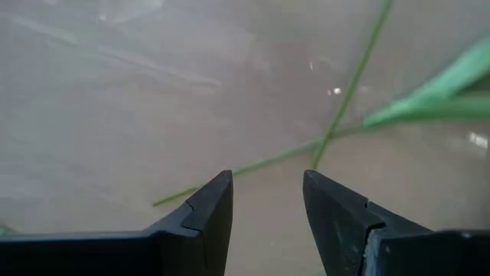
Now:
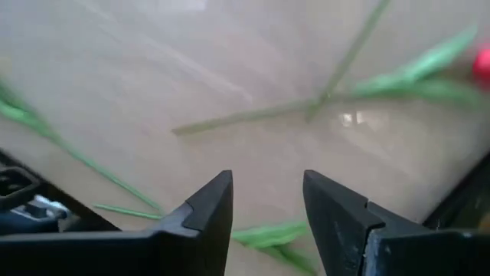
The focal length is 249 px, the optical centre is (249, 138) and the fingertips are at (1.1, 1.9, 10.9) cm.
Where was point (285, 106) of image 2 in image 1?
[282, 153]
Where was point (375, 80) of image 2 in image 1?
[386, 106]
